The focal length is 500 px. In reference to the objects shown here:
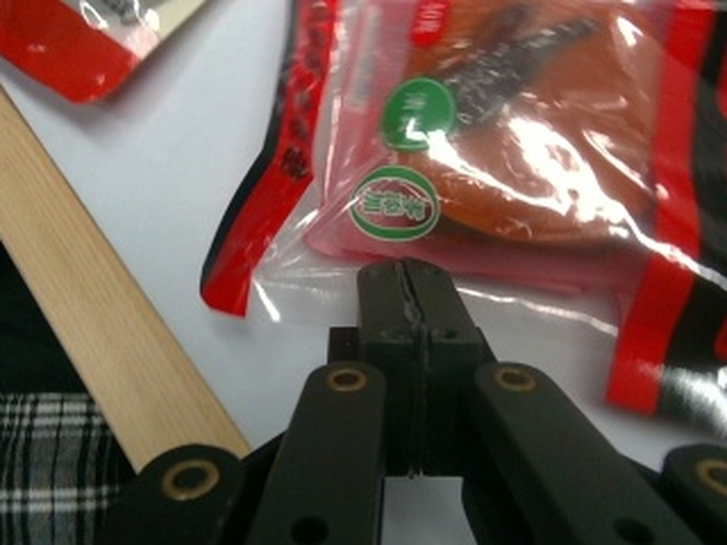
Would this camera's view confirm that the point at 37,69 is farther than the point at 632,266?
Yes

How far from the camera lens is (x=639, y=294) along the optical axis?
93mm

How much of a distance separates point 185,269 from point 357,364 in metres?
0.072

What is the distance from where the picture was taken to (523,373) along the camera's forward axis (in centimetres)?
7.2

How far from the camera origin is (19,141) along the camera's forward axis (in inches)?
6.55

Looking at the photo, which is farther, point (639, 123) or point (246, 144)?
point (246, 144)

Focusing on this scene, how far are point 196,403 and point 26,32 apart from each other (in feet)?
0.374

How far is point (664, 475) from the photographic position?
5.6cm

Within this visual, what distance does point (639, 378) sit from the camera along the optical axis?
0.300 ft

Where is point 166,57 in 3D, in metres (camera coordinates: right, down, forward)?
(-0.059, -0.065, 0.147)

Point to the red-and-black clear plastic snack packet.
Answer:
(557,171)

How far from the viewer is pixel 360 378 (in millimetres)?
72

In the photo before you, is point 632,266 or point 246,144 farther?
point 246,144

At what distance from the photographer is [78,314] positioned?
146 mm

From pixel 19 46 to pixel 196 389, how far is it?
108 millimetres

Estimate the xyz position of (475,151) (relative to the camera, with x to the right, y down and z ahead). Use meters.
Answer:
(0.025, -0.028, 0.112)

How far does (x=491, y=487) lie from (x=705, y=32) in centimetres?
12.0

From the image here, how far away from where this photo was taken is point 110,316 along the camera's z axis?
14.4 cm
